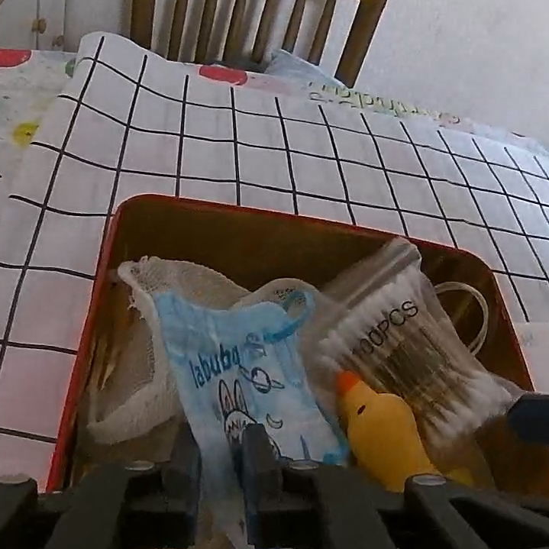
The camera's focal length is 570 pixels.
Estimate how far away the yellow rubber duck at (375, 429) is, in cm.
21.7
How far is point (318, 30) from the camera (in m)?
0.966
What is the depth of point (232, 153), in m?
0.389
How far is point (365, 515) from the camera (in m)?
0.082
